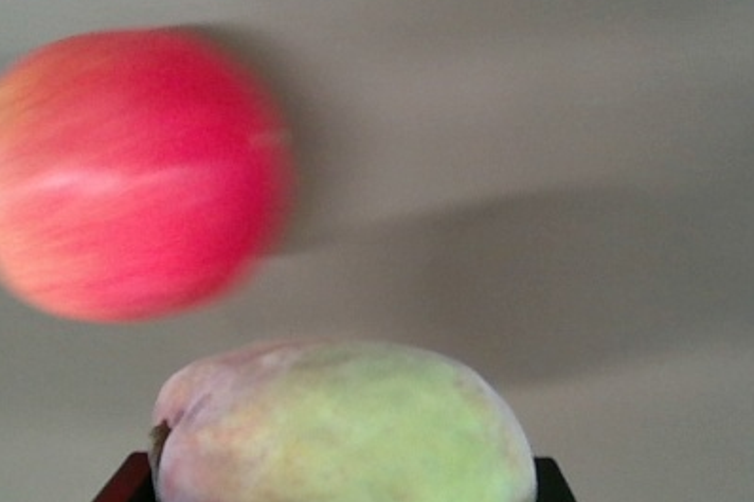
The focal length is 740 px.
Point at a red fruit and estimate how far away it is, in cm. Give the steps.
Pixel: (120, 175)
Opposite edges: (110, 33), (131, 319)
Size in pixels = √((131 - 110)² + (319 - 33)²) = 287 px
Actual size ≈ 6.9 cm
Distance = focal length × actual size / size in pixels = 740 × 6.9 / 287 = 17.8 cm
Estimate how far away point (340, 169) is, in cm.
23.1
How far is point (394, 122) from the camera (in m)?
0.225
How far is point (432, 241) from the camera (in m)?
0.242
